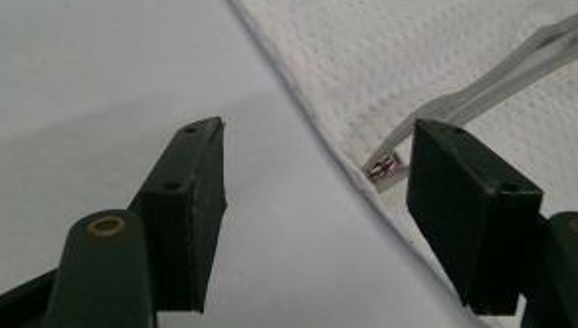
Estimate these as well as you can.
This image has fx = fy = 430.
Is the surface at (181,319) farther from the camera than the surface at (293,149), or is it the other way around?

the surface at (293,149)

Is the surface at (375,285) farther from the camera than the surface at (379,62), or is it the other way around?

the surface at (379,62)

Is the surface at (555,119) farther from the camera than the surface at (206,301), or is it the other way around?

the surface at (555,119)

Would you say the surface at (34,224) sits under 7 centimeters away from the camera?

no

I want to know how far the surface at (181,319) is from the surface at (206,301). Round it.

1 centimeter

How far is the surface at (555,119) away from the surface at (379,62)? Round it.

10 centimeters

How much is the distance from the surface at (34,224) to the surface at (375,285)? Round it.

11 centimeters

